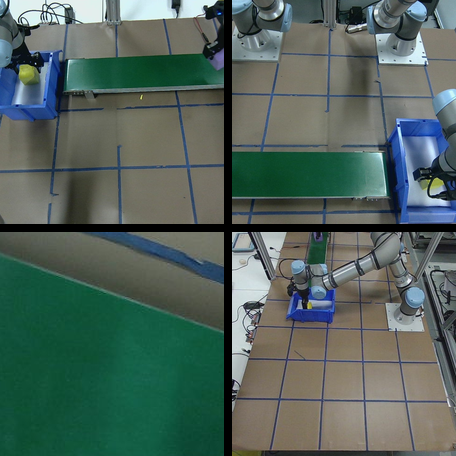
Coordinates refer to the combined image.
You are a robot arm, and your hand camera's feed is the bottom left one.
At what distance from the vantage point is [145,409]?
22.7cm

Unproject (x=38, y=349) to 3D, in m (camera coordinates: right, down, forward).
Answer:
(-0.033, 0.003, 0.222)

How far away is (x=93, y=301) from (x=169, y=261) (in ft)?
0.29

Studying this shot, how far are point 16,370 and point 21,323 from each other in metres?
0.02

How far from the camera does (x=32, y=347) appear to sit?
0.728 ft

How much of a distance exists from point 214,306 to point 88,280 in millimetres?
77

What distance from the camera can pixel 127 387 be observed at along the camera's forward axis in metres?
0.23

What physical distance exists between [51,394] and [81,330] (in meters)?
0.03

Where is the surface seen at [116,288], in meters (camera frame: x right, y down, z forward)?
(0.003, -0.033, 0.292)

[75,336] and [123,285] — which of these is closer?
[75,336]

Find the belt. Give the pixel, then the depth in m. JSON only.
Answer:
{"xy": [6, 411], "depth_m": 0.222}

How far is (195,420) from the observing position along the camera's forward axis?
22.9 cm

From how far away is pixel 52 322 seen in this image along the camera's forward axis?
22.2 centimetres

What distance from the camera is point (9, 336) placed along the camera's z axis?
22.1 centimetres

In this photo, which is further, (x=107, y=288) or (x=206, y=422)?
(x=107, y=288)

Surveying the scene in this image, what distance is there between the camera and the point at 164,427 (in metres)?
0.23

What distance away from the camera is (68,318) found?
22.2 cm

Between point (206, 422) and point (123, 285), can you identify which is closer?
point (206, 422)
